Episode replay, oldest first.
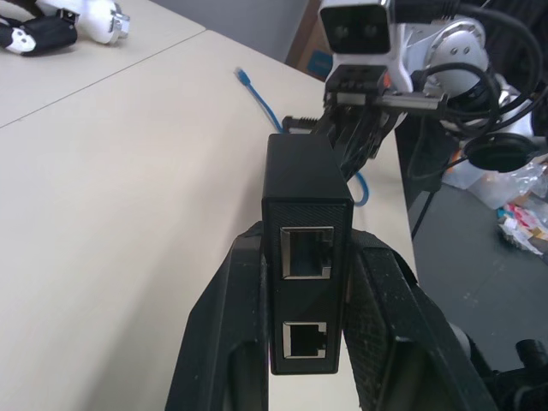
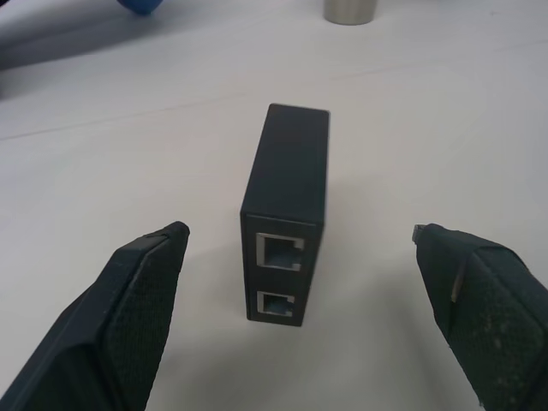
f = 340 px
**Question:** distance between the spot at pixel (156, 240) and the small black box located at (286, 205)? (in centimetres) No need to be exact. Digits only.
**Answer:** 3

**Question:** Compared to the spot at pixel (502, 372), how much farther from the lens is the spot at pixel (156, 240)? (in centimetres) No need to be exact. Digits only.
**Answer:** 2

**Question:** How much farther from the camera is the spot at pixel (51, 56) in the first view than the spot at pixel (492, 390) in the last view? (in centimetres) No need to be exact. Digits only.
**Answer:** 31

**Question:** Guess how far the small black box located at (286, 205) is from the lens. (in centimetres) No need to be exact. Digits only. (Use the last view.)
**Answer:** 8

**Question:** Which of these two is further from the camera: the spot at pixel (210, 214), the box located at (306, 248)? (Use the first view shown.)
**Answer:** spot at pixel (210, 214)

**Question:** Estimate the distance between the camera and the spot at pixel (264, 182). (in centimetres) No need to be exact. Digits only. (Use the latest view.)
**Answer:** 9

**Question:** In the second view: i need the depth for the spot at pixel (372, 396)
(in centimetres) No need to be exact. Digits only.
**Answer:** 9

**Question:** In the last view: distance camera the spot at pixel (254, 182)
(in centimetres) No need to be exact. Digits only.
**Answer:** 9

